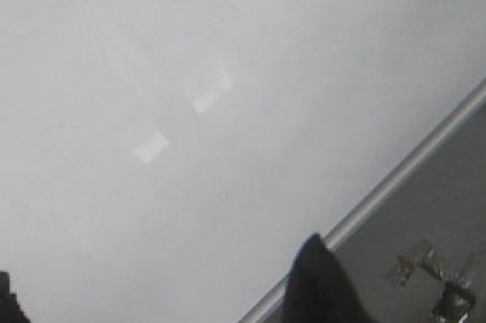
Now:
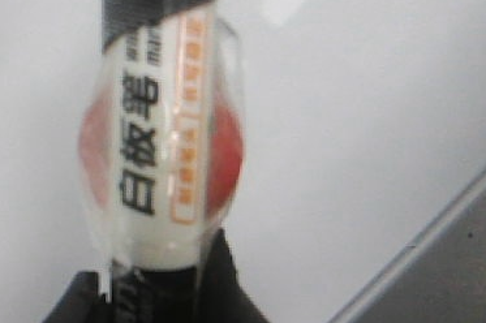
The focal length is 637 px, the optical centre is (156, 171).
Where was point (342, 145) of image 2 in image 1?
[237, 171]
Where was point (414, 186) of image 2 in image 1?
[295, 218]
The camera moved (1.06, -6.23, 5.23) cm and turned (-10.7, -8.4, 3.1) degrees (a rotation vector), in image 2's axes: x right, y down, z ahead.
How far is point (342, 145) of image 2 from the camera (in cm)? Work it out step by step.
Same point in image 1: (237, 171)
Lens distortion: small
With the camera's turn undone = (237, 171) rotated by (10.7, 8.4, -3.1) degrees = (334, 41)
Parallax in y = 41 - 145 = -104 px
Pixels from centre = 41 - 171 = -130 px
Depth = (focal length · move down - pixels from centre · move ahead) / parallax = (637 · (-6.23) - (-130) · 5.23) / (-104) = (-3968.51 - (-679.9)) / (-104) = -3288.61 / (-104) = 31.6 cm
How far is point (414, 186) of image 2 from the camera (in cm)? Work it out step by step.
Same point in image 1: (295, 218)
Lens distortion: small
With the camera's turn undone = (295, 218) rotated by (10.7, 8.4, -3.1) degrees = (397, 87)
Parallax in y = 87 - 186 = -99 px
Pixels from centre = 87 - 171 = -84 px
Depth = (focal length · move down - pixels from centre · move ahead) / parallax = (637 · (-6.23) - (-84) · 5.23) / (-99) = (-3968.51 - (-439.32)) / (-99) = -3529.19 / (-99) = 35.6 cm
